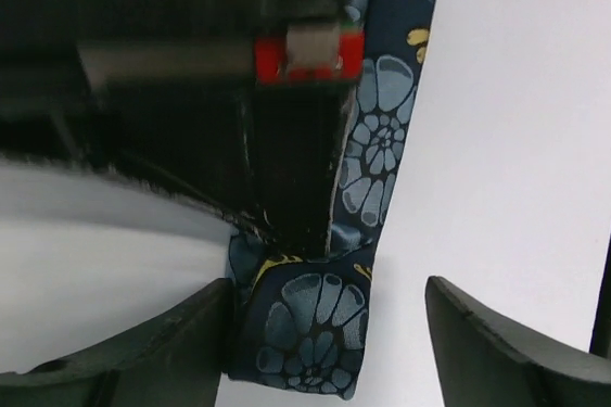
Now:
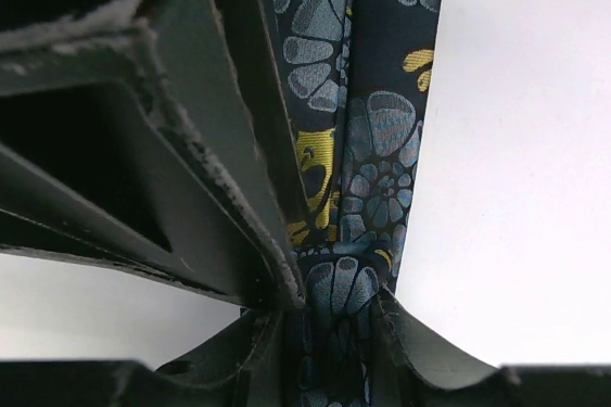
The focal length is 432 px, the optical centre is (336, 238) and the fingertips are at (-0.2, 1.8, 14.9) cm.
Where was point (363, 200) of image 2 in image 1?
[363, 146]
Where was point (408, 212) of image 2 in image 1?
[399, 164]
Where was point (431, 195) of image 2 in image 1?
[417, 158]
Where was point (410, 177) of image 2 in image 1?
[404, 133]
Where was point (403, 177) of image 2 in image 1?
[398, 132]
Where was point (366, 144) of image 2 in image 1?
[372, 98]
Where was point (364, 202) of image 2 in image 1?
[363, 149]
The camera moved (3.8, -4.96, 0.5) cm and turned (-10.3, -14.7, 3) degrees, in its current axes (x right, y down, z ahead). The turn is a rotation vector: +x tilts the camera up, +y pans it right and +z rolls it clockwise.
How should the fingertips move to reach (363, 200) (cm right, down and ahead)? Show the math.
Match in image 1: (363, 146)
Lens distortion: small
Corrected for the turn = (363, 146) rotated by (10.3, 14.7, -3) degrees = (476, 48)
Shift in y = 48 - 200 = -152 px
Pixels from centre = 48 - 238 = -190 px
Depth = (focal length * move down - pixels from centre * move ahead) / shift = (432 * (-4.96) - (-190) * 0.5) / (-152) = (-2142.72 - (-95)) / (-152) = -2047.72 / (-152) = 13.5 cm
Right of the camera = (x - centre x) * depth / focal length = (363 - 336) * 13.5 / 432 = 0.8 cm
Down from the camera = (y - centre y) * depth / focal length = (200 - 238) * 13.5 / 432 = -1.2 cm
Offset = (right, down, depth) - fingertips = (0.8, -1.2, 13.5) - (-0.2, 1.8, 14.9) = (1.0, -3.0, -1.4) cm
Would closing now pinch that exact spot? no
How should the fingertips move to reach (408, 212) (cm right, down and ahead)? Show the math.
Match in image 1: (399, 164)
Lens distortion: small
Corrected for the turn = (399, 164) rotated by (10.3, 14.7, -3) degrees = (519, 64)
Shift in y = 64 - 212 = -148 px
Pixels from centre = 64 - 238 = -174 px
Depth = (focal length * move down - pixels from centre * move ahead) / shift = (432 * (-4.96) - (-174) * 0.5) / (-148) = (-2142.72 - (-87)) / (-148) = -2055.72 / (-148) = 13.9 cm
Right of the camera = (x - centre x) * depth / focal length = (408 - 336) * 13.9 / 432 = 2.3 cm
Down from the camera = (y - centre y) * depth / focal length = (212 - 238) * 13.9 / 432 = -0.8 cm
Offset = (right, down, depth) - fingertips = (2.3, -0.8, 13.9) - (-0.2, 1.8, 14.9) = (2.5, -2.6, -1.0) cm
Would closing now pinch that exact spot? no
